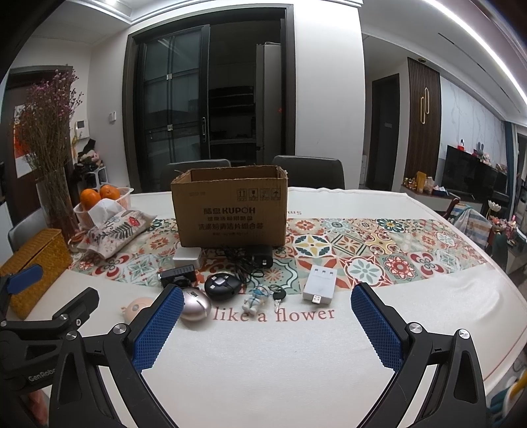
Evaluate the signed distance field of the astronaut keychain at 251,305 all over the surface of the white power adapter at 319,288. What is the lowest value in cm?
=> 5 centimetres
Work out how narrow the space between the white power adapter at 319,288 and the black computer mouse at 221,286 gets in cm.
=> 10 centimetres
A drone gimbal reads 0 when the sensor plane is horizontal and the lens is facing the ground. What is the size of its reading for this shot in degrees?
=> 66°
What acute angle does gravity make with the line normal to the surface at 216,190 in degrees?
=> 89°
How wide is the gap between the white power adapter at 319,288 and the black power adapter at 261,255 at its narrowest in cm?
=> 7 centimetres
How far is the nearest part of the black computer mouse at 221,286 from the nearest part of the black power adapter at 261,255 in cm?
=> 5 centimetres
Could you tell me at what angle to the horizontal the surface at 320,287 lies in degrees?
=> 1°
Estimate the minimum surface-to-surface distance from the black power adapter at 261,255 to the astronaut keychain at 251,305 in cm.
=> 6 centimetres
